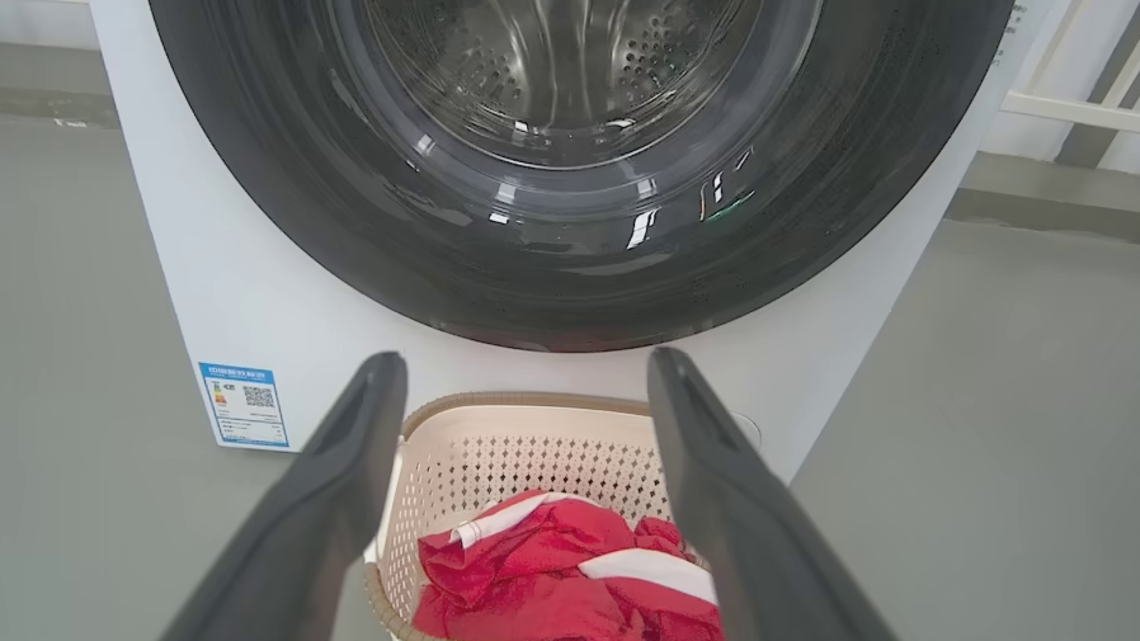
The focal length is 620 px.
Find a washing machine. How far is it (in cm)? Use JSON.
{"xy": [561, 76], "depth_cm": 41.3}
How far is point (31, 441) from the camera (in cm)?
58.1
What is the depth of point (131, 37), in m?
0.36
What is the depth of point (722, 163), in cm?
41.3
